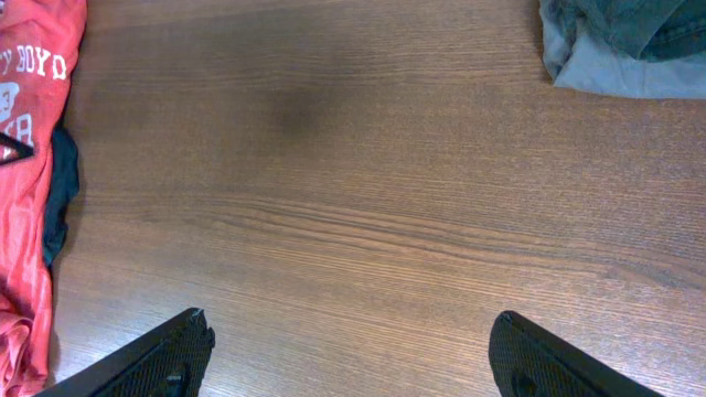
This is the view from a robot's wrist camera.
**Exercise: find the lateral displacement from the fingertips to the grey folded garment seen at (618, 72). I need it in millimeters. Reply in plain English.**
To line the gripper up with the grey folded garment seen at (618, 72), it needs to move 215 mm right.

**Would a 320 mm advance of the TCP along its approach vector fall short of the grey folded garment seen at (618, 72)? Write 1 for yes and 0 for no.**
0

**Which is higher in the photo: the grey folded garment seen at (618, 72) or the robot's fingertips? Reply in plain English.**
In the photo, the grey folded garment seen at (618, 72) appears higher than the robot's fingertips.

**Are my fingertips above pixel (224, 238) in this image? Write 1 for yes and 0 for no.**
0.

